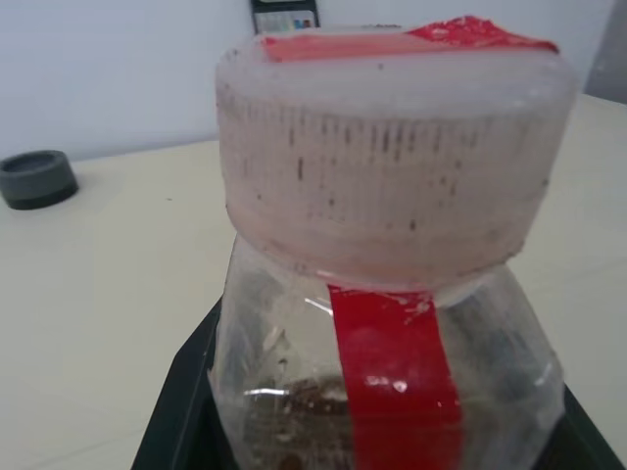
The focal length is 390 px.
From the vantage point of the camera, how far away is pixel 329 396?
64 millimetres

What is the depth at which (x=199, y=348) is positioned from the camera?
70 millimetres

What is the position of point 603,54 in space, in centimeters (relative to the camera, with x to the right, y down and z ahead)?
(52.2, -33.0, 67.6)

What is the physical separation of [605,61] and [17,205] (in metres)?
0.910

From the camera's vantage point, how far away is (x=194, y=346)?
2.79 inches

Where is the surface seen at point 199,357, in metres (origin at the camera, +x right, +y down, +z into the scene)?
(-0.020, 0.021, 0.068)

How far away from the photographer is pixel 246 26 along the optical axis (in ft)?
1.559

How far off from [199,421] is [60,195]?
0.394 meters

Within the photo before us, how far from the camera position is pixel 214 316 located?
77 millimetres

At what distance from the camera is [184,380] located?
0.065 meters

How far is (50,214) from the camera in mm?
354

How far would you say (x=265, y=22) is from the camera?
0.457 meters

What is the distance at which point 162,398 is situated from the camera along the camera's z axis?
6.3 cm

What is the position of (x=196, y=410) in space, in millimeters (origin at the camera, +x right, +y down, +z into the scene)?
(-18, 27, 60)

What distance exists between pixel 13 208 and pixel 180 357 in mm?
401
